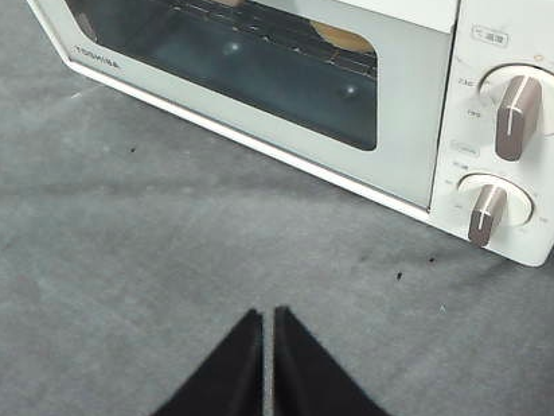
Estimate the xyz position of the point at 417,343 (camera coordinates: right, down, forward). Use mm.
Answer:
(81, 78, 357)

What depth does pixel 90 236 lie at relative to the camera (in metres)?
0.425

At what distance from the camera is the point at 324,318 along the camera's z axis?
0.372 metres

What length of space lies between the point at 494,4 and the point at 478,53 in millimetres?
24

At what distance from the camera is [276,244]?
0.403 meters

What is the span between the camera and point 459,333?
35.7 centimetres

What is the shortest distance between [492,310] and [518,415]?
5.9 centimetres

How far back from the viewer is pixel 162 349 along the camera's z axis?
0.375 meters

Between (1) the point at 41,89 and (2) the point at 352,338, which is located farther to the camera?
(1) the point at 41,89

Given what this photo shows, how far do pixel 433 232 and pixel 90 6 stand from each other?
11.15 inches

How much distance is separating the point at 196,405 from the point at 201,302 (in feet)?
1.008

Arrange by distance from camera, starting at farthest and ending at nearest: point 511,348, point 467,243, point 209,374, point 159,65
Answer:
point 159,65, point 467,243, point 511,348, point 209,374

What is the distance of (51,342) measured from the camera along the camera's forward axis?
0.387 metres

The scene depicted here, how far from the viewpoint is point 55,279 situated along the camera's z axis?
1.347ft

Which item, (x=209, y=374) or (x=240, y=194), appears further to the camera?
(x=240, y=194)

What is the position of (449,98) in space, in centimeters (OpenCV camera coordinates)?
(7.6, -4.8, 26.7)

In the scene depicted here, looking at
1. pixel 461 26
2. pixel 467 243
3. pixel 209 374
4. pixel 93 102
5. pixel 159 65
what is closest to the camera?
pixel 209 374

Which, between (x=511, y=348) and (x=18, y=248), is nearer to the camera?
(x=511, y=348)

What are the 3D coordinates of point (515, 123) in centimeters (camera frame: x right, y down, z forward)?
(9.0, -3.2, 23.1)

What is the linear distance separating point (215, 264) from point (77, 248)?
0.101 metres

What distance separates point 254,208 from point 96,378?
14.8 centimetres

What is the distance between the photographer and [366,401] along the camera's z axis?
0.087 m

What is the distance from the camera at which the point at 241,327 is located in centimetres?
11.3
